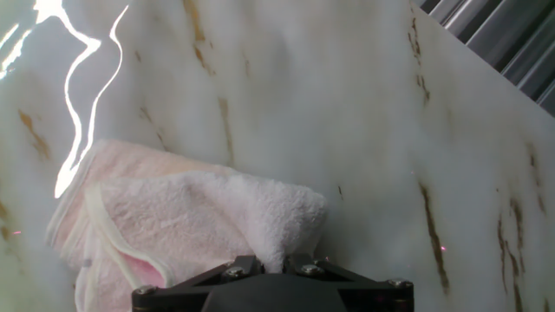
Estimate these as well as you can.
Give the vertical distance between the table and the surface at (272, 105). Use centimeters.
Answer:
0.0 cm
